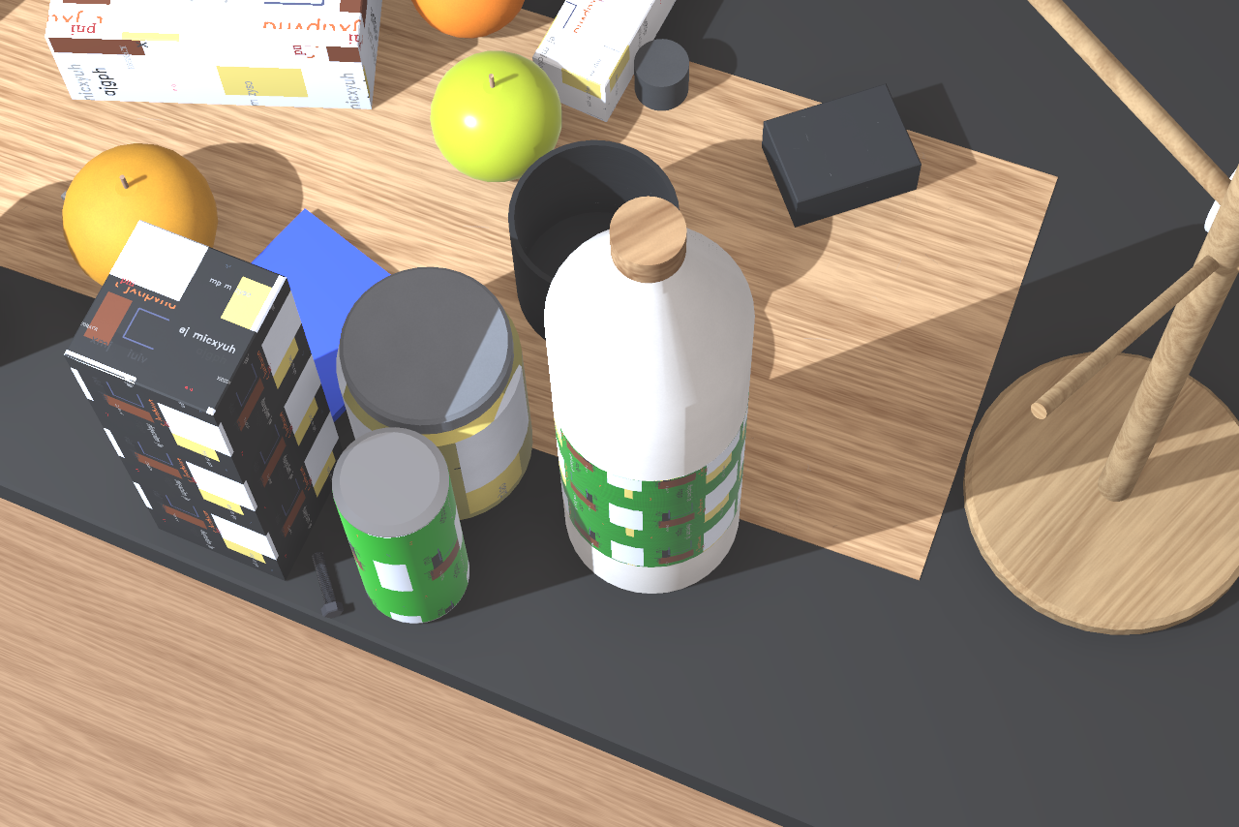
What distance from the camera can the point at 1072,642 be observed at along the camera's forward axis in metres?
1.223

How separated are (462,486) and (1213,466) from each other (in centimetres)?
37.5

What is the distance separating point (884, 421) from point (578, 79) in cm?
24.2

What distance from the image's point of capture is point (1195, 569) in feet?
4.007

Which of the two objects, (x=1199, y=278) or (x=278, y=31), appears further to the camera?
(x=278, y=31)

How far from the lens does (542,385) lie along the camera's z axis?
4.199ft

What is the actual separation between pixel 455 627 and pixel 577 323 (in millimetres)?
268

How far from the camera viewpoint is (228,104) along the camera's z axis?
1.345 metres

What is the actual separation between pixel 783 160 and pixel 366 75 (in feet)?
0.741

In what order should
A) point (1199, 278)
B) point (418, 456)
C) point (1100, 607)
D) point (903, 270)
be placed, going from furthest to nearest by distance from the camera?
point (903, 270)
point (1100, 607)
point (418, 456)
point (1199, 278)

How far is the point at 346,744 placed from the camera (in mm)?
2033

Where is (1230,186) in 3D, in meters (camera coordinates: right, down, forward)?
(0.233, -0.086, 0.947)

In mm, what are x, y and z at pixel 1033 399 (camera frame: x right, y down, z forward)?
(209, -7, 1258)

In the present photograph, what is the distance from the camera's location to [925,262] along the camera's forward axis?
4.275ft

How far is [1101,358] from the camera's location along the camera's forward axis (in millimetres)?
940

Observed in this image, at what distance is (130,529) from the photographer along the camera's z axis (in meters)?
1.254

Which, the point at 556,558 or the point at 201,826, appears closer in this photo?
the point at 556,558
